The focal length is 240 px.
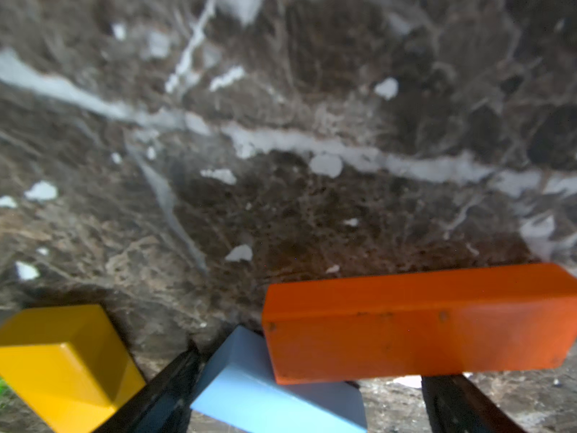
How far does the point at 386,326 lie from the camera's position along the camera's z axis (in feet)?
0.207

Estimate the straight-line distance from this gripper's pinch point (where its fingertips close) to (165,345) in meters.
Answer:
0.055

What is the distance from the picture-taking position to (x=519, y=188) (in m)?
0.059

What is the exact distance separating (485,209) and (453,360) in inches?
1.65

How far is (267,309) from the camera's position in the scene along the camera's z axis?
67mm

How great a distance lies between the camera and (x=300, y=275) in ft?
0.251

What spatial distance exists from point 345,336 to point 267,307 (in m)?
0.023

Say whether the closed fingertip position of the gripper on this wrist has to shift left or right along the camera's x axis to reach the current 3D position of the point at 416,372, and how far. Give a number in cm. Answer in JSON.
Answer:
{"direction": "right", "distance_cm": 3.0}

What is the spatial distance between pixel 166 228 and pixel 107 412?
6.7 cm

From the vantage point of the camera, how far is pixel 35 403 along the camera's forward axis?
8.7 cm

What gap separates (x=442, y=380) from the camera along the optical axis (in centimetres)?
7.3

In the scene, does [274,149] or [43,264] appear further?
[43,264]

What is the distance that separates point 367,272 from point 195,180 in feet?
0.183

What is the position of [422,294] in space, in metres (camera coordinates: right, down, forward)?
(0.037, 0.020, 0.063)

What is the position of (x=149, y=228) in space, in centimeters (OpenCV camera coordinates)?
(-4.0, 0.3, 7.3)

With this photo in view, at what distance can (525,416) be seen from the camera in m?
0.102

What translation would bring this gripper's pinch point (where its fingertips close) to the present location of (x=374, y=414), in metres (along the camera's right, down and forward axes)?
(0.031, 0.032, 0.013)

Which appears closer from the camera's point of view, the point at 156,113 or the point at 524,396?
the point at 156,113

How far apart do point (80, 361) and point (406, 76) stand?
4.56 inches

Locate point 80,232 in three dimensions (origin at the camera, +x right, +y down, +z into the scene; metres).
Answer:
(-0.060, 0.005, 0.076)

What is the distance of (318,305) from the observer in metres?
0.065

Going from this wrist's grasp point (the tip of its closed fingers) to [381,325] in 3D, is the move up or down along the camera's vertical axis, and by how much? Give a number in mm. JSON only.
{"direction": "up", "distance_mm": 25}

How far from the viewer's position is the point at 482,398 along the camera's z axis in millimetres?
63

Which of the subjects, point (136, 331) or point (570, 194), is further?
point (136, 331)

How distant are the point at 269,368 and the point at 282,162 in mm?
64
